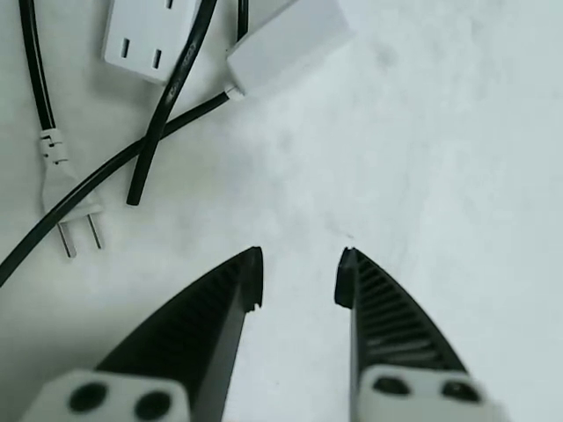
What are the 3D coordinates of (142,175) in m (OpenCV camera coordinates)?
(-0.055, -0.012, 0.165)

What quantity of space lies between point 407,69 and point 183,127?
0.333 feet

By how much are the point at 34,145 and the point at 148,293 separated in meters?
0.079

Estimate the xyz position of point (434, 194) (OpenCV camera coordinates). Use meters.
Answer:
(0.072, -0.005, 0.185)

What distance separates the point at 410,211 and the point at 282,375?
98 mm

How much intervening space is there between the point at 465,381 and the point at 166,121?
5.70 inches

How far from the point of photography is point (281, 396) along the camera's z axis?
192 mm

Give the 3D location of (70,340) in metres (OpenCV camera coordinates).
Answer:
(-0.093, 0.061, 0.180)

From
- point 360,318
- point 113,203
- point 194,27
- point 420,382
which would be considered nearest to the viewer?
point 420,382

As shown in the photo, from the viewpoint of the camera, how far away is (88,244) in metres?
0.176

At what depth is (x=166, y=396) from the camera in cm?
7.3

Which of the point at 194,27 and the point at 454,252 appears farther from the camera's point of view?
the point at 454,252

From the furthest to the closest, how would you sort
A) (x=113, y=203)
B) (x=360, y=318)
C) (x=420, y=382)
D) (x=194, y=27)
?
(x=113, y=203)
(x=194, y=27)
(x=360, y=318)
(x=420, y=382)

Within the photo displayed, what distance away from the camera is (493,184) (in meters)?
0.186

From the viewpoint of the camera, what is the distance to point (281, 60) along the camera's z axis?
148 mm

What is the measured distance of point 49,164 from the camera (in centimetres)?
17.0

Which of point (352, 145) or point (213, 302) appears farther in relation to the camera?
point (352, 145)

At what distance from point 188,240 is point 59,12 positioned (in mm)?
108

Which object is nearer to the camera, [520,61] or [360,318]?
[360,318]

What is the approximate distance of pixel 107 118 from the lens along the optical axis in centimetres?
17.0

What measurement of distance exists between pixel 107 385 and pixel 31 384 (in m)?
0.142

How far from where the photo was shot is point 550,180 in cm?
18.8

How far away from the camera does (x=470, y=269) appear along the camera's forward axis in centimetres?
19.0
